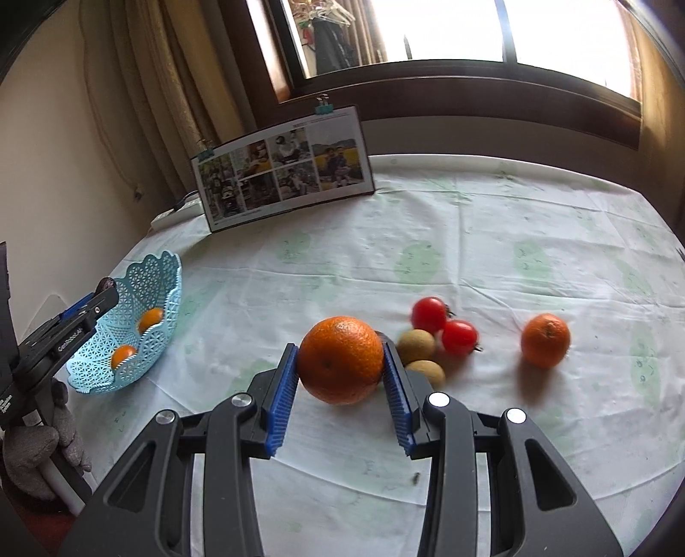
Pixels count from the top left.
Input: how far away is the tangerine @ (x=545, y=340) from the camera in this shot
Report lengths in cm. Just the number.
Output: 13.3
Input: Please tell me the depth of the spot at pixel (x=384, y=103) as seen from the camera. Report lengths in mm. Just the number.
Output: 606
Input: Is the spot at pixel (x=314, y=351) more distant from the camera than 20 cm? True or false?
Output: False
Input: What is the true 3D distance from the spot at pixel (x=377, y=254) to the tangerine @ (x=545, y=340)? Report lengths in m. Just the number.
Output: 0.188
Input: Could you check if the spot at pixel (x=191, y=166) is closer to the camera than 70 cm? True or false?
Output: True
